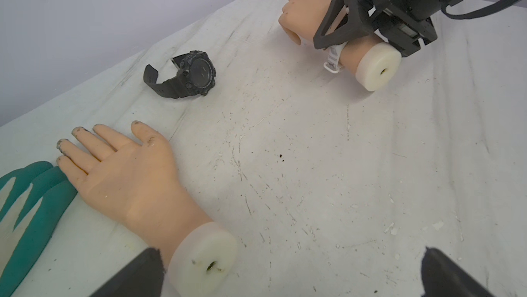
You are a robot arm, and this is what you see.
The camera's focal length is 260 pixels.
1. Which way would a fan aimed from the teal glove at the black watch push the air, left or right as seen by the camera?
right
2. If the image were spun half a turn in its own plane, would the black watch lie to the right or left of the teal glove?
left
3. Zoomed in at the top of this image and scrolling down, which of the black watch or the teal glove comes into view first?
the black watch
